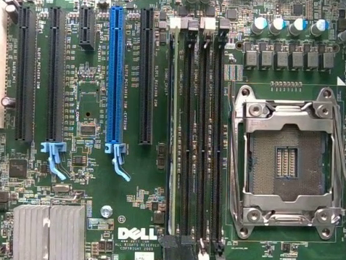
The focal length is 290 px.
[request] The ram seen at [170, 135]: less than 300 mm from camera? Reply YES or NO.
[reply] YES.
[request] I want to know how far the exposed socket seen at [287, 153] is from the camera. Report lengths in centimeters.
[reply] 19.5 cm.
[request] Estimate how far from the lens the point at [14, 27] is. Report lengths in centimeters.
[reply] 19.4 cm.
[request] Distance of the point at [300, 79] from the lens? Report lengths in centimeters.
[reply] 19.9 cm.
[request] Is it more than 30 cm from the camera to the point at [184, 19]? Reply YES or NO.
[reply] NO.
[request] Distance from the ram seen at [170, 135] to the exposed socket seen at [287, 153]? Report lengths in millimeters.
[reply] 80 mm.
